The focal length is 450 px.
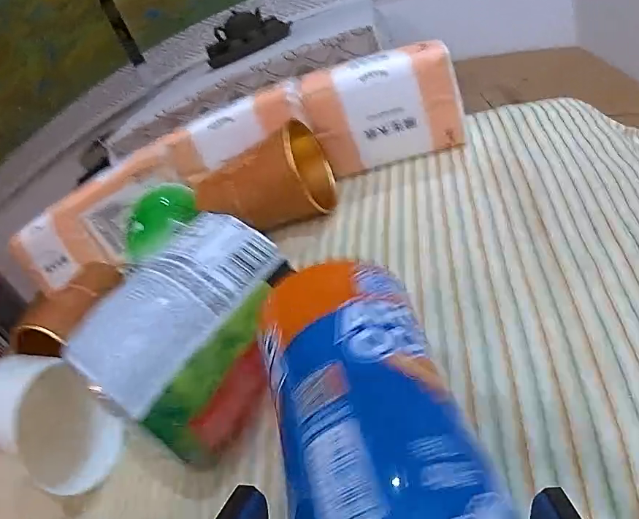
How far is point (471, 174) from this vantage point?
303 mm

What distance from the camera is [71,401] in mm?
220

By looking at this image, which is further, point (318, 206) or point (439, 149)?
point (439, 149)

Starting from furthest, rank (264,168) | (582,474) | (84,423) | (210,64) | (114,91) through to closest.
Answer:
(114,91)
(210,64)
(264,168)
(84,423)
(582,474)

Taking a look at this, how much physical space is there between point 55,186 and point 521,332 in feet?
7.426

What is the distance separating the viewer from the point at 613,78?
43.15 inches

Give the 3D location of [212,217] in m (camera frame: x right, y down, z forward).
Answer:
(-0.050, -0.021, 0.211)

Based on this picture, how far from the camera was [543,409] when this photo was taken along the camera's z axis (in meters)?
0.155

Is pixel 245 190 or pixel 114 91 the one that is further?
pixel 114 91

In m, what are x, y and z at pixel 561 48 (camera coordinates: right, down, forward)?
(0.846, -0.870, 1.416)

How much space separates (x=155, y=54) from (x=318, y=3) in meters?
0.637

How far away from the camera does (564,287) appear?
197 mm

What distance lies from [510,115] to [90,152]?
1.778 meters

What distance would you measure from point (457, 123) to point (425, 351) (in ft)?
0.800

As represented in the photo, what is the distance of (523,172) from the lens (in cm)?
28.2

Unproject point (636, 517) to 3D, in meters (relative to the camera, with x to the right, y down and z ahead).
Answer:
(0.106, 0.082, 0.105)

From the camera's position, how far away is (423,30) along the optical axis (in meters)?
1.482

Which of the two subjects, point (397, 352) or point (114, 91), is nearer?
point (397, 352)

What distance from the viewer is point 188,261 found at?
0.622ft

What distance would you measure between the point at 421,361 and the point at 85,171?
212.3 centimetres

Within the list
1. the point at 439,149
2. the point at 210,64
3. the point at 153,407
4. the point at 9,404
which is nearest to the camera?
the point at 153,407

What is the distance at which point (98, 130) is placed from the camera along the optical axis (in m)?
1.753

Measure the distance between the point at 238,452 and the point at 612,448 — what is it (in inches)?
6.50
